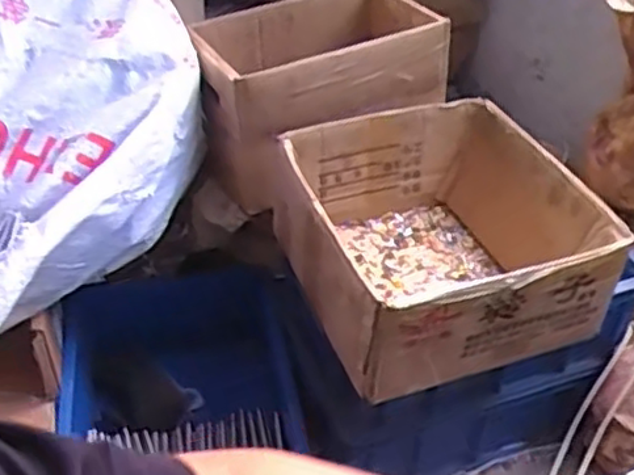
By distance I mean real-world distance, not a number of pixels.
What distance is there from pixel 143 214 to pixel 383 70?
1.173ft

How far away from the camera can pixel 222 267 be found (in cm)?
118.7

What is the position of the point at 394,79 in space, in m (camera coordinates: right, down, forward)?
(0.101, -0.206, 1.039)

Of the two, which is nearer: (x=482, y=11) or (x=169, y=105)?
(x=169, y=105)

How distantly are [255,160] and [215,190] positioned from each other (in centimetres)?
14.0

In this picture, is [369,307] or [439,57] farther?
[439,57]

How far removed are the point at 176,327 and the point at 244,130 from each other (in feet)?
1.07

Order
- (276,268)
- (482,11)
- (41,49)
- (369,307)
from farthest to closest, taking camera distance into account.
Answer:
(482,11) → (276,268) → (41,49) → (369,307)

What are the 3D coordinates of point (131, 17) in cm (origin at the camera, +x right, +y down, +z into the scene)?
(-22.7, -27.0, 96.8)

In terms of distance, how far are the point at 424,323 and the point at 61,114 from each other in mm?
485

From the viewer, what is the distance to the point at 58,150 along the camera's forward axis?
35.72 inches

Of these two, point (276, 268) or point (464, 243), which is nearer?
point (464, 243)

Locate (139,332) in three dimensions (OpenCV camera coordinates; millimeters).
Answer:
(-260, 139, 1156)

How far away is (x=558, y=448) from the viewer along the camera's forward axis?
3.687 feet

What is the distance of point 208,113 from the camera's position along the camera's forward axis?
105.6 centimetres

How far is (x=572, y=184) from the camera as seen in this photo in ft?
2.90

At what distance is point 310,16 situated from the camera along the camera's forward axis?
1188mm

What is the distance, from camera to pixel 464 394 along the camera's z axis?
1.02m

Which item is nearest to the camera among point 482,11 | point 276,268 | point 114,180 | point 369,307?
point 369,307

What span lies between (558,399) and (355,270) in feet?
1.51

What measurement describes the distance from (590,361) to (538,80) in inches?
30.57

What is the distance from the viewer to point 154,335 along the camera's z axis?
3.802ft

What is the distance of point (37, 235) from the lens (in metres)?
0.79
